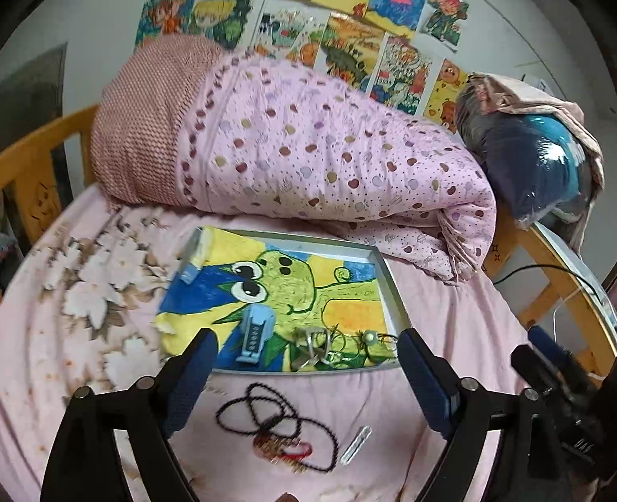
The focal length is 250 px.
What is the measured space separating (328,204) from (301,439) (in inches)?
14.11

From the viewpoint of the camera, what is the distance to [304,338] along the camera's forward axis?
336mm

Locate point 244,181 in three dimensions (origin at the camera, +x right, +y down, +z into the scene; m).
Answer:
(-0.107, -0.118, 0.401)

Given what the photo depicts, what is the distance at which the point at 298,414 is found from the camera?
25.4 cm

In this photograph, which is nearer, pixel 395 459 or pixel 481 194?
pixel 395 459

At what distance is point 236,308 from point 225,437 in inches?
7.31

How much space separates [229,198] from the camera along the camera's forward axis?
431 mm

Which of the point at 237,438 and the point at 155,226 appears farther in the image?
the point at 155,226

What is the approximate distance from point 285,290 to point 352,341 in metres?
0.133

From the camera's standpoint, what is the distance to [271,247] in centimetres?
45.3

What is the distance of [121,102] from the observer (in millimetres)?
325

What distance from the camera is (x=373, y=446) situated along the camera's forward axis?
0.234m

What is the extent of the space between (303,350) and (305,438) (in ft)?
0.401

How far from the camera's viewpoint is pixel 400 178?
402 mm

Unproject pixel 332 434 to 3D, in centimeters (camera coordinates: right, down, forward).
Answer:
(3.0, 21.9, 24.0)

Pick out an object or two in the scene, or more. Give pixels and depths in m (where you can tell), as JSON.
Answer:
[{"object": "grey tray", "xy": [393, 296], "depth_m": 0.416}, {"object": "small silver clip", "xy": [356, 444], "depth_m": 0.234}, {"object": "metal buckle", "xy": [314, 346], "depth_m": 0.331}, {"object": "black bead necklace", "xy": [278, 417]}, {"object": "rolled pink dotted quilt", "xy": [304, 152], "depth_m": 0.398}, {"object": "blue clip", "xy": [253, 334], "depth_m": 0.272}]

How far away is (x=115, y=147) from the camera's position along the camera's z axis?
33.6cm

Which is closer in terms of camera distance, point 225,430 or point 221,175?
point 225,430
